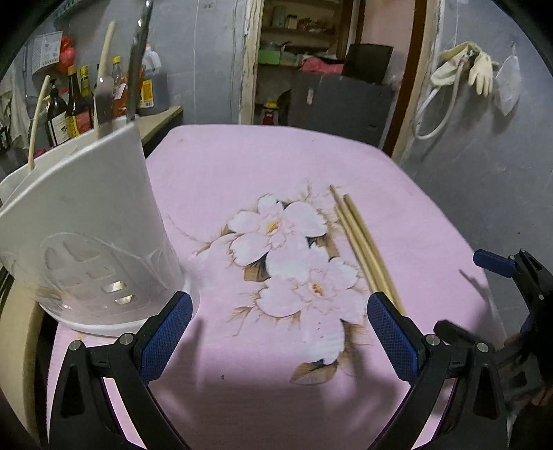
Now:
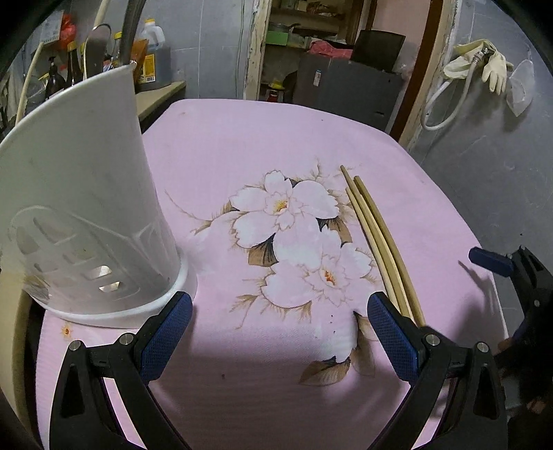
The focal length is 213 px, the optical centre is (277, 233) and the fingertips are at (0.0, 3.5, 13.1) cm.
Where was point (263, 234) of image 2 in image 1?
[257, 253]
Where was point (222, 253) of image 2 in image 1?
[221, 271]
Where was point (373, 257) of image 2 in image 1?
[360, 269]
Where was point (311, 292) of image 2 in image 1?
[300, 303]
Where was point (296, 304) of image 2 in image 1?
[287, 314]
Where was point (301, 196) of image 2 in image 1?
[291, 217]
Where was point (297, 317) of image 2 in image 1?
[288, 325]
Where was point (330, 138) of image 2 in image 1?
[319, 159]
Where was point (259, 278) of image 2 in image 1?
[253, 292]
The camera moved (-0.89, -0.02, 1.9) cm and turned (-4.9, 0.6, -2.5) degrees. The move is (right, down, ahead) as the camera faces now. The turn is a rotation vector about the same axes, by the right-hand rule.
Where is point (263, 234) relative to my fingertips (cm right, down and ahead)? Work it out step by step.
Match in image 1: (257, 253)
Lens distortion: small
Without the rotation = (257, 253) rotated by (4.9, -0.6, 2.5) degrees = (254, 234)
Shift in x = 254 - 263 = -9 px, too small to triangulate
Estimated depth ≈ 16.3 cm
Right of the camera = (x - centre x) * depth / focal length = (263 - 277) * 16.3 / 213 = -1.1 cm
Down from the camera = (y - centre y) * depth / focal length = (234 - 233) * 16.3 / 213 = 0.1 cm
Offset = (right, down, depth) - fingertips = (-1.1, 0.1, 16.3) - (0.0, 3.5, 13.1) = (-1.1, -3.4, 3.2) cm
Between the fingers? no
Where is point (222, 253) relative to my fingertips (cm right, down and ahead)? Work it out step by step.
Match in image 1: (221, 271)
Lens distortion: small
Without the rotation = (221, 271) rotated by (4.9, -0.6, 2.5) degrees = (218, 250)
Shift in x = 218 - 222 = -4 px, too small to triangulate
Estimated depth ≈ 15.0 cm
Right of the camera ≈ -4.0 cm
Down from the camera ≈ 1.5 cm
Offset = (right, down, depth) - fingertips = (-4.0, 1.5, 15.0) - (0.0, 3.5, 13.1) = (-4.0, -2.0, 1.9) cm
Between the fingers? no
